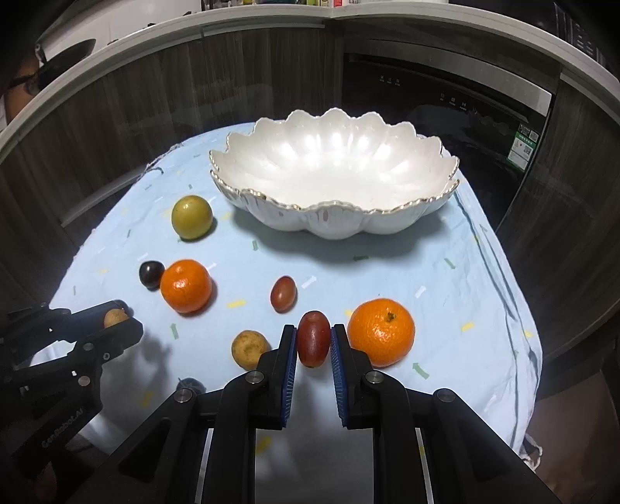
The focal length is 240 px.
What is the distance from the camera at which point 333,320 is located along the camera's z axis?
18.0 cm

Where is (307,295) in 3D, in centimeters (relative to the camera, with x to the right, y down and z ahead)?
(-0.4, 2.3, 19.5)

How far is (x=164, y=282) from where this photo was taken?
16.5 centimetres

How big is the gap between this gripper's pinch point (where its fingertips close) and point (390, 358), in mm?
53

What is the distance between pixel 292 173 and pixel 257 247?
0.137 m

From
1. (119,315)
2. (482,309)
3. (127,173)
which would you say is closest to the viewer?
(119,315)

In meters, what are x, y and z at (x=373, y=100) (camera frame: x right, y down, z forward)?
(0.170, -0.467, 0.539)

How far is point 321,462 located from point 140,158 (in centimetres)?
75.0

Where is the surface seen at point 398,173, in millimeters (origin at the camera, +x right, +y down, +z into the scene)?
(117, -128, 296)

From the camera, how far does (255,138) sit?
12.04 inches

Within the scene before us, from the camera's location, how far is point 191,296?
0.548ft

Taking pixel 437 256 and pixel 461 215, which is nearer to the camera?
pixel 437 256

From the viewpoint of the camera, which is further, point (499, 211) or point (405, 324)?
point (499, 211)

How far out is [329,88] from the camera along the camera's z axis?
2.054 feet

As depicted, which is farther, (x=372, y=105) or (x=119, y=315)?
(x=372, y=105)

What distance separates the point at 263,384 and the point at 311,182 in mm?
268

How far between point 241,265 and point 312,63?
70.5 centimetres

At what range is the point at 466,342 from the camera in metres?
0.157

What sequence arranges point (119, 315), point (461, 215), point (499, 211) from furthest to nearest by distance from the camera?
1. point (499, 211)
2. point (461, 215)
3. point (119, 315)

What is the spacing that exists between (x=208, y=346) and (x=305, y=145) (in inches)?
12.43

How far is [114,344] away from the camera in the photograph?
10.1 cm

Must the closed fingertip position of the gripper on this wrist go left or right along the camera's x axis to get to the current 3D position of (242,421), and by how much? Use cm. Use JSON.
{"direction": "left", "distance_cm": 2.0}

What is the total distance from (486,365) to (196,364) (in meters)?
0.225

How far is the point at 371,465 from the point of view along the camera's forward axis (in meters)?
0.107

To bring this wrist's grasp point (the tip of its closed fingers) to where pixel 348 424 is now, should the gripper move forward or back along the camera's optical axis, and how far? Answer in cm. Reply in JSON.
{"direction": "back", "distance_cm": 6.8}

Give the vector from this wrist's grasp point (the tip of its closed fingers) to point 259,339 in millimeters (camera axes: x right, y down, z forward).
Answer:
(-37, 11, 22)

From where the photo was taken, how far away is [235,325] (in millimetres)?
177
